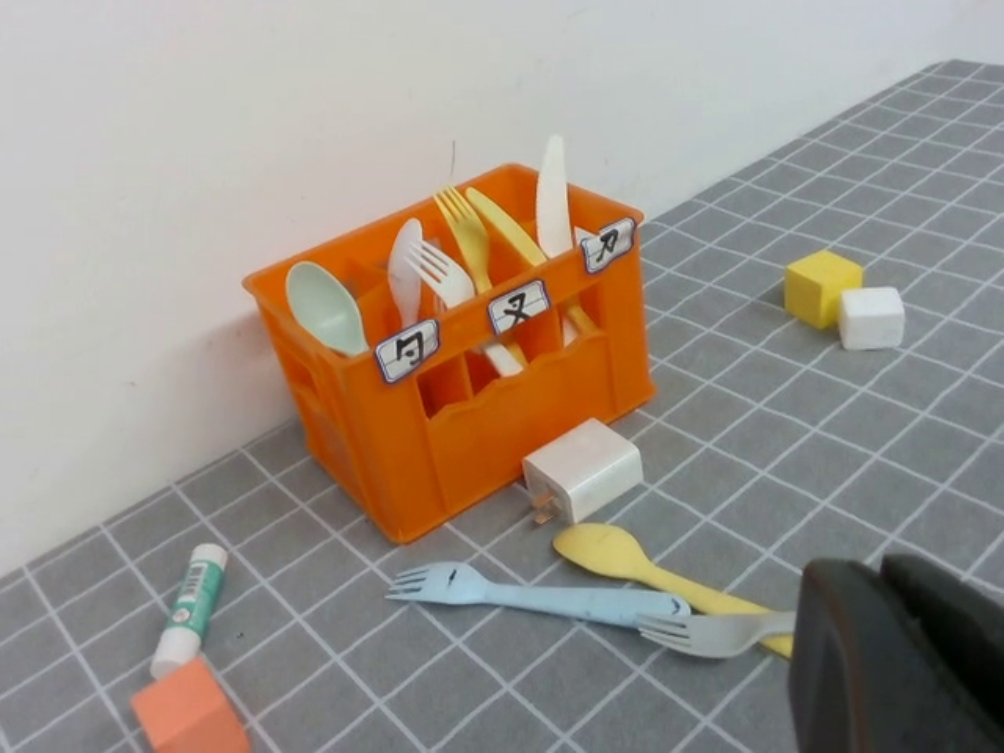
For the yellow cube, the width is 4.3 cm.
